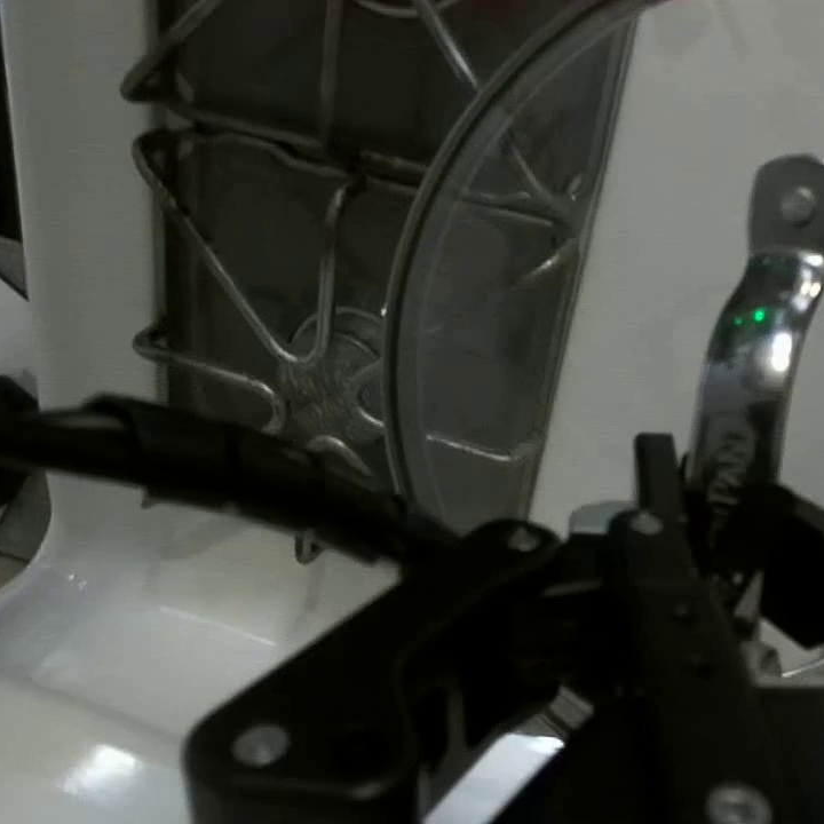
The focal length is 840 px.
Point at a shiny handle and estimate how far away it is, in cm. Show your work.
Location: (760, 331)
Opposite edges: (717, 504), (813, 156)
Size in the image = √((813 − 717)² + (504 − 156)²) = 361 px
Actual size ≈ 6.6 cm
Depth = focal length × actual size ÷ size in the image = 840 × 6.6 ÷ 361 = 15.4 cm
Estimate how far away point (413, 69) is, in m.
0.362
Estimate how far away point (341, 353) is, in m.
0.427
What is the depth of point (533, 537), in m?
0.126
